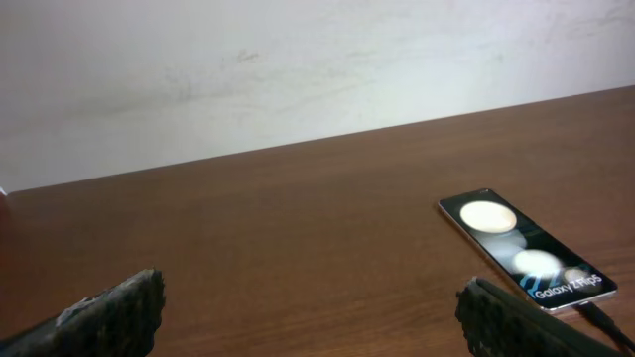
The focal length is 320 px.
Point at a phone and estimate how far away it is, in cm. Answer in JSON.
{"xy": [561, 282], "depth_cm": 27.3}
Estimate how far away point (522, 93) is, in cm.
62.7
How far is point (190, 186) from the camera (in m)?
0.537
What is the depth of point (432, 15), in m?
0.543
